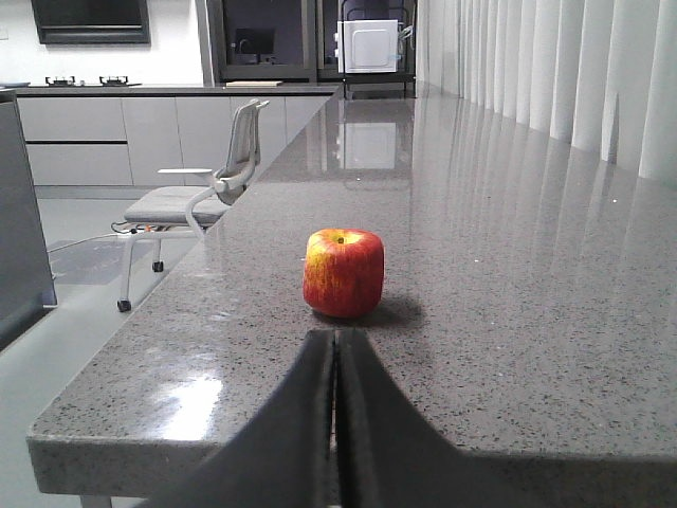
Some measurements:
**Question:** How far off is pixel (518, 350) from whoever took this picture (millimeters)?
**Answer:** About 366 mm

**Question:** How far does the camera sit from pixel (134, 409) (millimeters)?
**Answer:** About 311 mm

**Question:** Is pixel (580, 358) located more distant from the camera compared to pixel (33, 287)? Yes or no?
**Answer:** No

**Question:** depth from camera for pixel (659, 320)
Answer in millimeters.
**Answer:** About 403 mm

**Question:** How far back from the lens is pixel (99, 422) (millimeters)?
**Answer:** About 300 mm

**Question:** Is pixel (361, 475) more than 100 mm from where the picture was taken? Yes or no?
**Answer:** No

